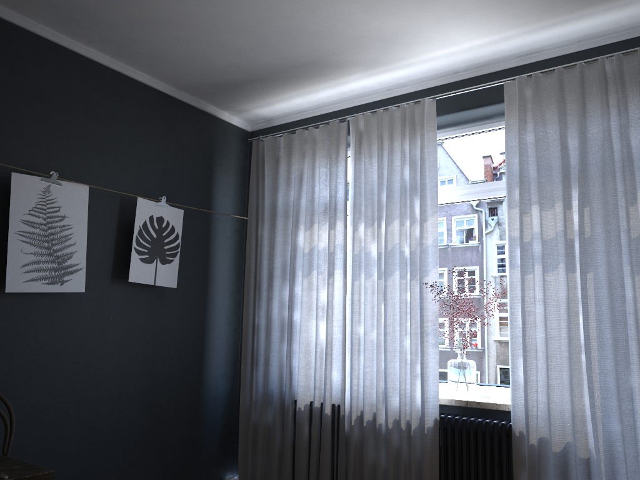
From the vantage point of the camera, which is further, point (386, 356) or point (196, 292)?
point (196, 292)

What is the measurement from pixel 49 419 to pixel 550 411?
9.25ft

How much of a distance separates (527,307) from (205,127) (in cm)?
277

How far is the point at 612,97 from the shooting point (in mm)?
3044

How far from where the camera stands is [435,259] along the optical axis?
11.6ft

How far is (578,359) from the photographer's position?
9.57ft

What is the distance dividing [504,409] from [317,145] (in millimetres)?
2266

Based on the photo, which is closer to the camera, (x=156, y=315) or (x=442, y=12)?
(x=442, y=12)

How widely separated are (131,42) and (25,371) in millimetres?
2073

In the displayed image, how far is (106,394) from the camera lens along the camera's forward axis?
3.53 m

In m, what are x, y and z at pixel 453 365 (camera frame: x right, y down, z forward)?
(0.84, 0.74, 3.50)

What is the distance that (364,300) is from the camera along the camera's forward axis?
371 centimetres

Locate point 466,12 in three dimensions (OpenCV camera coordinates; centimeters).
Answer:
(81, -131, 307)

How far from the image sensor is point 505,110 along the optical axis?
3.39 meters

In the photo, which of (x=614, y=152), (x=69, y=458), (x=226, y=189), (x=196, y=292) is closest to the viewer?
(x=614, y=152)

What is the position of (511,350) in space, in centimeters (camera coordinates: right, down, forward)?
(109, 58, 316)

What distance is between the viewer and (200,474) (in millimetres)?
4130

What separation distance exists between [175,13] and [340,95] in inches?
56.5

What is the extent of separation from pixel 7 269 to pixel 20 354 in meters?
0.49

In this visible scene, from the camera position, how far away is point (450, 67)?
371cm

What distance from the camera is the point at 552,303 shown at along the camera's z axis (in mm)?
3041

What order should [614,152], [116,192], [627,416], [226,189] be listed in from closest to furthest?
[627,416]
[614,152]
[116,192]
[226,189]

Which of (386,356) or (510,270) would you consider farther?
(386,356)
